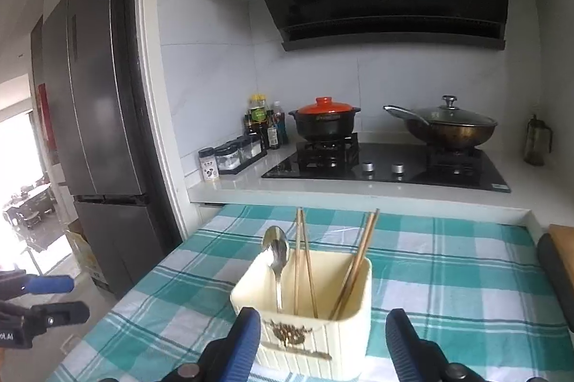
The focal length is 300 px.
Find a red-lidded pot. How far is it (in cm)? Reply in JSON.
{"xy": [323, 119], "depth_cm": 90.9}
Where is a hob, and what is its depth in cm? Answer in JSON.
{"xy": [388, 168], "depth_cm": 88.6}
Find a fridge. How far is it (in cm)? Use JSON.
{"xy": [102, 109], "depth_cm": 80.6}
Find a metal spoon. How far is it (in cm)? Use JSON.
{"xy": [275, 249], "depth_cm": 41.6}
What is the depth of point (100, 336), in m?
0.44
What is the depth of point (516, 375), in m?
0.31
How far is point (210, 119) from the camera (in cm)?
98.8
